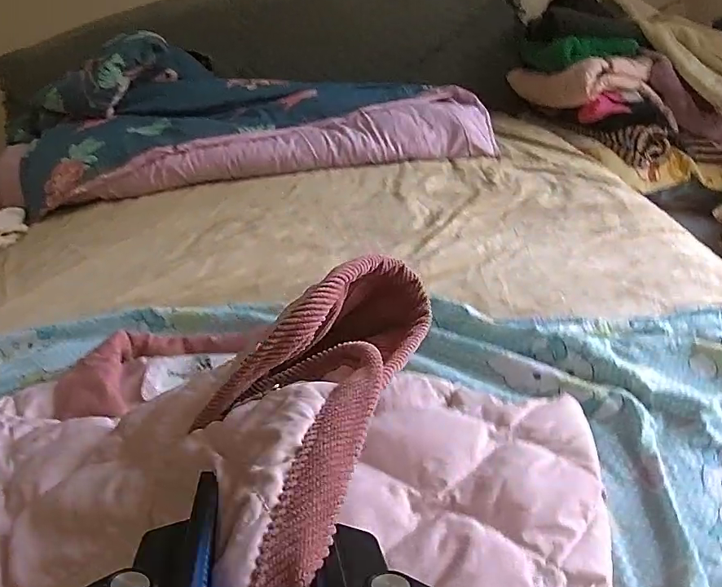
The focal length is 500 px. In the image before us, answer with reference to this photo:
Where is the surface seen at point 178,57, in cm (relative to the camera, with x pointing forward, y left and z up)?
(142.3, 54.4, 78.8)

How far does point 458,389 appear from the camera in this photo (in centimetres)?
35.5

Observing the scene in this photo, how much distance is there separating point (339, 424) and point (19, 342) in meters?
0.561

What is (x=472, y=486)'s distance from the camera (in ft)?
0.798

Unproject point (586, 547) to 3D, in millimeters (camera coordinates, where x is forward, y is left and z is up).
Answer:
(210, -120, -119)

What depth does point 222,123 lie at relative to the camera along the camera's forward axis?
1.138m

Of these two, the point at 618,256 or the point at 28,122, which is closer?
the point at 618,256

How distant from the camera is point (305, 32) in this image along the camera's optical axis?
1.643m

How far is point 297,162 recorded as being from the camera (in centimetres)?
108.1

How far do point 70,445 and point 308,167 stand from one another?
3.017 ft

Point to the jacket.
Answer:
[99,482]

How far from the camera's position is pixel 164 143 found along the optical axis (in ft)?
3.571

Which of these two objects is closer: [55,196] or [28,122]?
[55,196]

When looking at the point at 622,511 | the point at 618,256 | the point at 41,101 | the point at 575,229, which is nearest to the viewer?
the point at 622,511

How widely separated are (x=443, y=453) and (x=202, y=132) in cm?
106.2

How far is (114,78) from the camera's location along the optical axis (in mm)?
1183

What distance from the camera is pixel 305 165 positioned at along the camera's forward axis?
108.2 cm

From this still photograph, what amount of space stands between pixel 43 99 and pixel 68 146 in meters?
0.315
